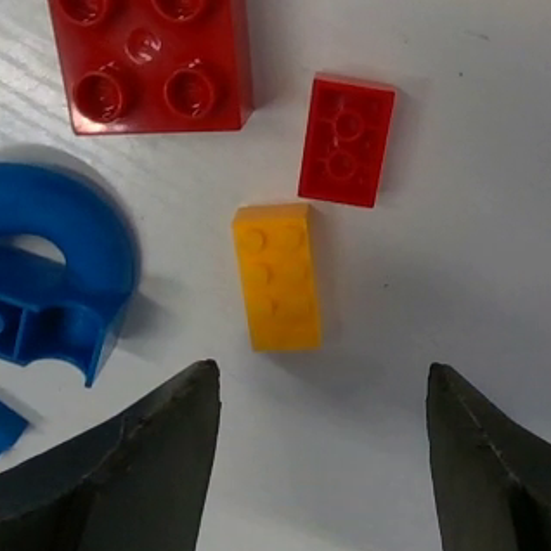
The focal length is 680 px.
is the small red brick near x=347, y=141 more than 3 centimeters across Nope.
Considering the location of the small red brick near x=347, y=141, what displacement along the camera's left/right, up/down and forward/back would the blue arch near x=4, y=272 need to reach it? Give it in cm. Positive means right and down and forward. (+7.3, -2.5, -1.2)
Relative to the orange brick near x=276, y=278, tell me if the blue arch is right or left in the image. left
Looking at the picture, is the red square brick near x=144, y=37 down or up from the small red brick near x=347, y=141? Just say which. up
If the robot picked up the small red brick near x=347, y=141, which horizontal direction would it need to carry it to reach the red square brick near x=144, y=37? left
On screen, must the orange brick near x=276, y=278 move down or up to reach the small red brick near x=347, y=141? up
